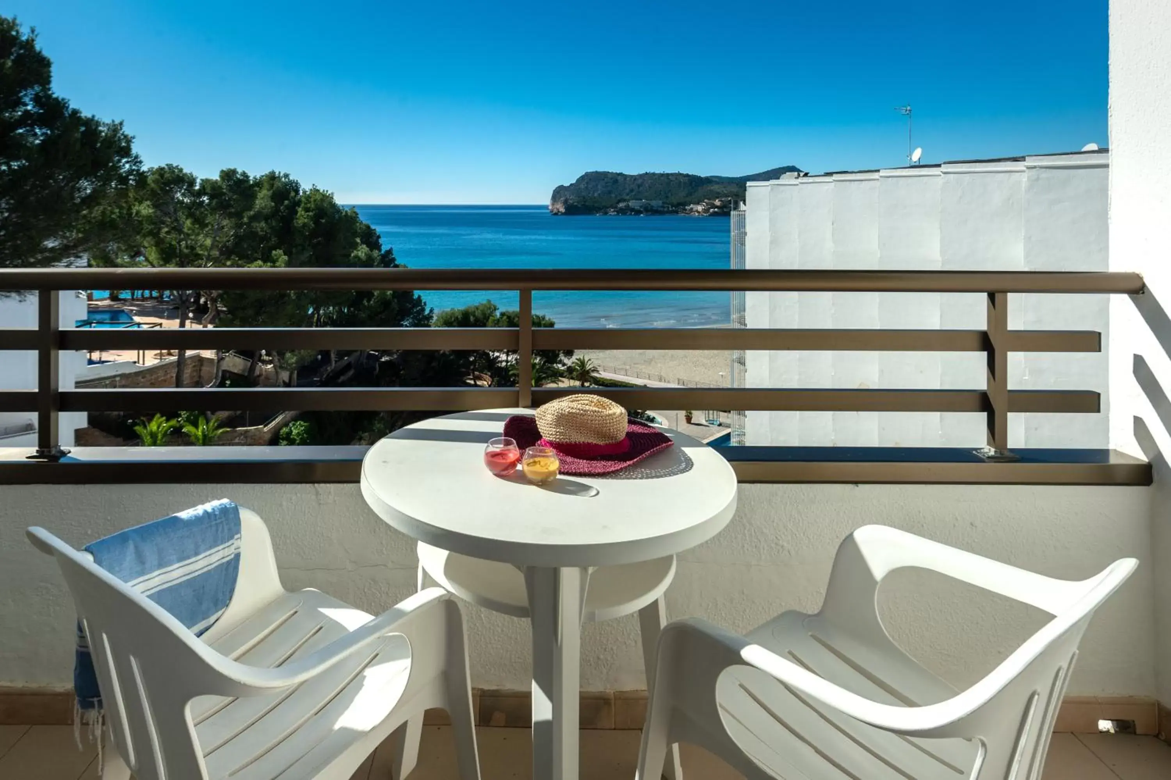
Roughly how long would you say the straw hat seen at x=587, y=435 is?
roughly 36 cm

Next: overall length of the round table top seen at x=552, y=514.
roughly 70 cm

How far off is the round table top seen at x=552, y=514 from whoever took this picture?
roughly 168 cm

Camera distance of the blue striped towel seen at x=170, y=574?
roughly 175 cm

